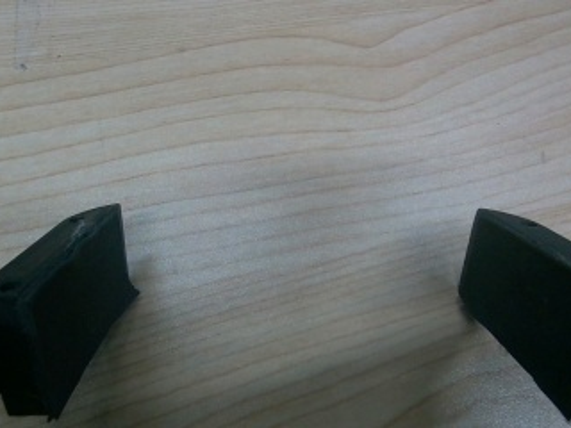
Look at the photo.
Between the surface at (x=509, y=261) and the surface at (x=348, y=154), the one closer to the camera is the surface at (x=509, y=261).
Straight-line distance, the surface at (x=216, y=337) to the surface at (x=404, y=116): ninety millimetres.
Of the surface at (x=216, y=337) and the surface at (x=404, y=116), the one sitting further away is the surface at (x=404, y=116).
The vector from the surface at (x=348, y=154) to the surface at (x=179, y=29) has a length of seventy-nine millimetres.
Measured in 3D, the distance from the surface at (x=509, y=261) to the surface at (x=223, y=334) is sixty-four millimetres.
